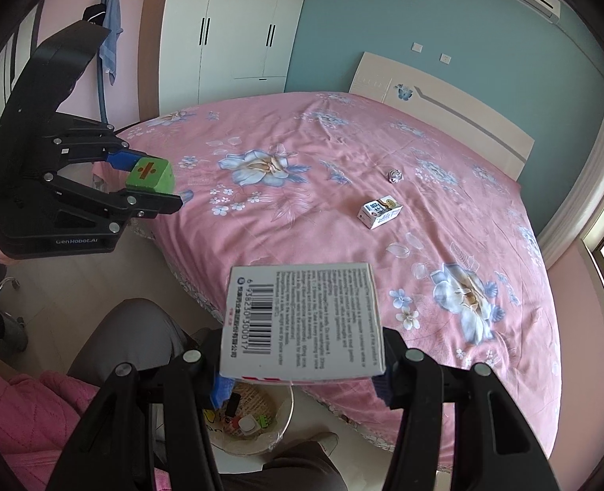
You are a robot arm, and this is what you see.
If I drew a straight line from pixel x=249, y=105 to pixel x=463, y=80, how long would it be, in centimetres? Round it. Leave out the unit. 182
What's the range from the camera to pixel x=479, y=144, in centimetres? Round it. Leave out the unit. 154
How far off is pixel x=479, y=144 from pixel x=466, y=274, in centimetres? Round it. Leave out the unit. 182
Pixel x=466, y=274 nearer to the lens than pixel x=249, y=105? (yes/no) yes
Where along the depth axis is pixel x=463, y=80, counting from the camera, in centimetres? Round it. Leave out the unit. 135
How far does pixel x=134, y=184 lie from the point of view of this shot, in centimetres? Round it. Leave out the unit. 14
